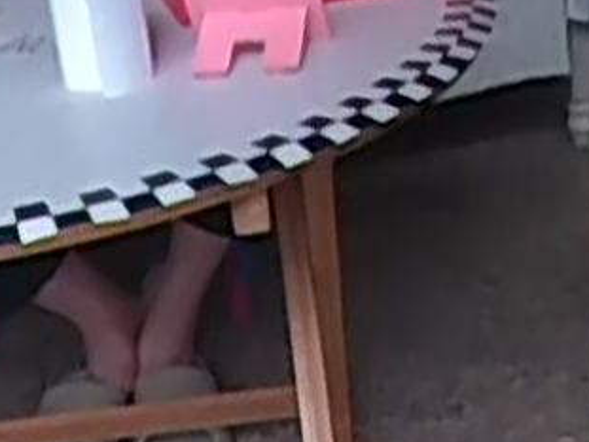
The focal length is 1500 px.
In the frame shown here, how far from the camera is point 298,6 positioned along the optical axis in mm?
1041

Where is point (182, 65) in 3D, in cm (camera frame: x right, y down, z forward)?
(-8.0, -11.0, 106.6)

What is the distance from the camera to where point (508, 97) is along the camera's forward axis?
8.796 feet

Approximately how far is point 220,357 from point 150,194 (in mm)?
905

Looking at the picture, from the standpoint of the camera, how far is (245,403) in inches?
62.12

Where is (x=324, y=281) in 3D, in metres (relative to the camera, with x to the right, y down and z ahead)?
(0.026, 0.051, 1.261)

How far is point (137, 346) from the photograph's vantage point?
1.801 m

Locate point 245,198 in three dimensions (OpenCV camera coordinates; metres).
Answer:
(-0.029, -0.013, 0.883)

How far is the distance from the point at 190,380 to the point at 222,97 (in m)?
0.739

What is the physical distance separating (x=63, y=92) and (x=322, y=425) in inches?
14.58

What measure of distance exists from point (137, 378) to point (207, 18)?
2.724 ft

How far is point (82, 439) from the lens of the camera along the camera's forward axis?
1.616m

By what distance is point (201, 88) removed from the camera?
106.5 centimetres

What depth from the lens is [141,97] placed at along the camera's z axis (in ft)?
3.279

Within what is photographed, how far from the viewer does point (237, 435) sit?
1648 millimetres

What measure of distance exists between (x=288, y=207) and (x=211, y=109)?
0.463ft

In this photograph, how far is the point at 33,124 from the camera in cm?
103.5

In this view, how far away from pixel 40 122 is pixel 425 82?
26.6 cm
